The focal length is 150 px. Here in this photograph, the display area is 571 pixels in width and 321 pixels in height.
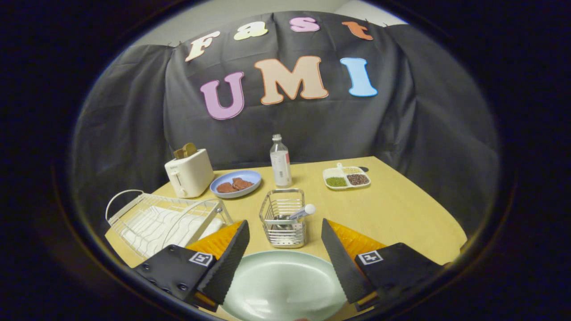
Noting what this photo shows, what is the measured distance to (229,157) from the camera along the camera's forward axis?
85.4 cm

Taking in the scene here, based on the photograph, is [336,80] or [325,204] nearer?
[325,204]

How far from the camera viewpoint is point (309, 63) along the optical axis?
24.16 inches

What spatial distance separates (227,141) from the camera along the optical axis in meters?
0.815

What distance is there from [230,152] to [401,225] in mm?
902

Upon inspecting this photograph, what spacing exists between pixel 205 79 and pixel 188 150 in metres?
0.601

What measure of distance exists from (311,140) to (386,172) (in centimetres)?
42.4

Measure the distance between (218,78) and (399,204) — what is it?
111.0 cm

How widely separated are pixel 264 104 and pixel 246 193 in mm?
550

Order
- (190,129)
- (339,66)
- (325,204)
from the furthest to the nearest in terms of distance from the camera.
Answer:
(190,129), (339,66), (325,204)

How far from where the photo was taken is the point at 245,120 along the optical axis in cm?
76.2

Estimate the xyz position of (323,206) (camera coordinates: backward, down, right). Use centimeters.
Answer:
(-38.1, 12.8, 9.7)

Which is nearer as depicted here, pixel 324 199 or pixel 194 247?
pixel 194 247

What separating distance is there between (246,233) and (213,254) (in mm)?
56

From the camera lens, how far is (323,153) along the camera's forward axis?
2.548 ft

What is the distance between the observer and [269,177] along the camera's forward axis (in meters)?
0.600

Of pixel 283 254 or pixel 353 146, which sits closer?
pixel 283 254

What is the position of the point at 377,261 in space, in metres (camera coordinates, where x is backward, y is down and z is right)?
(-0.056, 0.066, 0.053)

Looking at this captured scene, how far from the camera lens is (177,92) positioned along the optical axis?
0.681 m

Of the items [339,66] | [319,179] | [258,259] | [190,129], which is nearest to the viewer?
[258,259]

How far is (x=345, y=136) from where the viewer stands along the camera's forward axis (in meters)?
0.724

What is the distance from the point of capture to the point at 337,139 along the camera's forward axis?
737 mm

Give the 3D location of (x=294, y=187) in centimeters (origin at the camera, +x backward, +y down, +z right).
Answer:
(-50.0, 8.6, 2.2)
